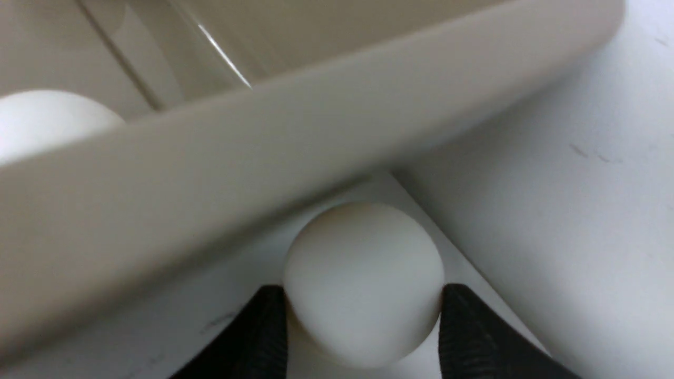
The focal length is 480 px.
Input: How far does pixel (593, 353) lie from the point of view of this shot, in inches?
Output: around 5.7 in
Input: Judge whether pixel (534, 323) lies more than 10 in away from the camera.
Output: no
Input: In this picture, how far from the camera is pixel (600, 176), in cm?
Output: around 12.1 cm
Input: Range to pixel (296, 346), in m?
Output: around 0.118 m
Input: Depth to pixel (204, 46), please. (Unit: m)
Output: around 0.168 m
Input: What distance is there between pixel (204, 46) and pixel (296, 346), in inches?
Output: around 4.3 in
